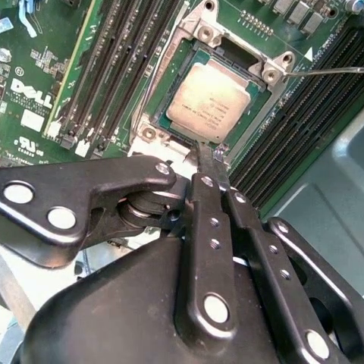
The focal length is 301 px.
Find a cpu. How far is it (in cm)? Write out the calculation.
Position in the image: (206, 106)
Edge pixels: (180, 85), (237, 121)
Size in the image = sqrt((237 - 180)^2 + (121 - 85)^2) = 67 px
Actual size ≈ 4.3 cm
Depth = focal length * actual size / size in the image = 301 * 4.3 / 67 = 19.3 cm
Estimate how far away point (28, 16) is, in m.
0.167
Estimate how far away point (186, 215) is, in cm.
9.8
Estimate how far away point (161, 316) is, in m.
0.062
